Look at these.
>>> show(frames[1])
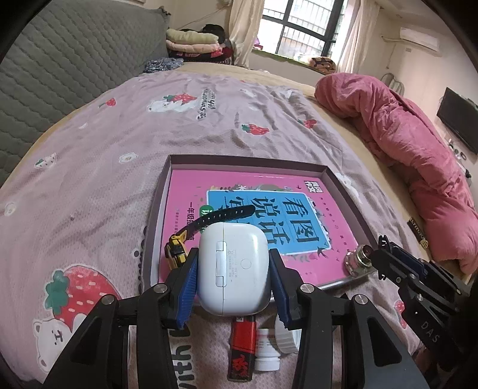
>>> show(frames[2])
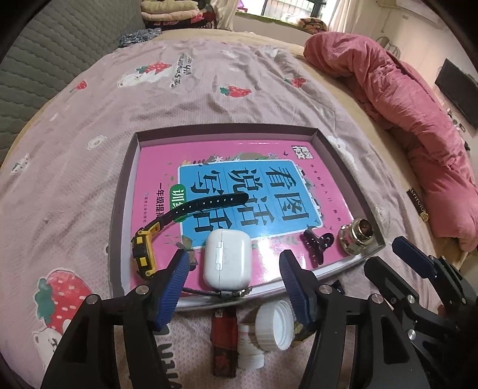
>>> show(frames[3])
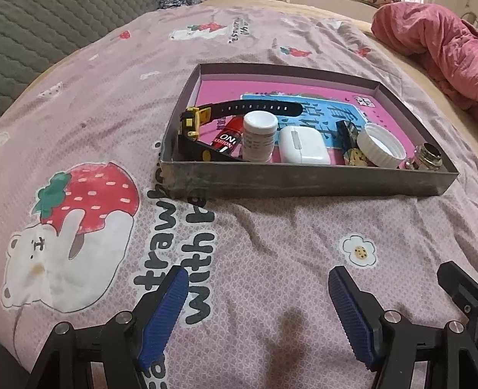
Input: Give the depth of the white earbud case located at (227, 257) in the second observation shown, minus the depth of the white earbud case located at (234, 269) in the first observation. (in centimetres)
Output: 6.0 cm.
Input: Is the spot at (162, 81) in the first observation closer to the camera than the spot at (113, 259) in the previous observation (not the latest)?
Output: No.
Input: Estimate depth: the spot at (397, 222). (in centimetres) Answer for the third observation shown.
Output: 18.3 cm.
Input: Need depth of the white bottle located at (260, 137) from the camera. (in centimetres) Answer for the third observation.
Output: 17.8 cm.
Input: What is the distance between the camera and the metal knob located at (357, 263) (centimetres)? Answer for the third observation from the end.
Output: 19.9 cm.
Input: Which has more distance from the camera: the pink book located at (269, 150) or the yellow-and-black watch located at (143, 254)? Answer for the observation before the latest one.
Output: The pink book.
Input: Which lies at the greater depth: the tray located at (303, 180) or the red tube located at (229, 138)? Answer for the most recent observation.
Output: The red tube.
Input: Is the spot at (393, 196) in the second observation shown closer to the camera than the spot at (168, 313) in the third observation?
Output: No.
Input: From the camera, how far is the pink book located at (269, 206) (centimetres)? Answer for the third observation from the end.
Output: 27.2 cm.
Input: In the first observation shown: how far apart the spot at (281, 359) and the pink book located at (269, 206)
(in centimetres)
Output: 20.8 cm.
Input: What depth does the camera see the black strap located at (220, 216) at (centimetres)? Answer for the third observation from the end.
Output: 23.1 cm.
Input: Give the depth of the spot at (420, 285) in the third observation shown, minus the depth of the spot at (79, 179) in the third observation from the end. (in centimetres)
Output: -8.4 cm.
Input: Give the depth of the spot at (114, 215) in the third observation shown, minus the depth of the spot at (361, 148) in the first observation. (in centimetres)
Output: -42.5 cm.
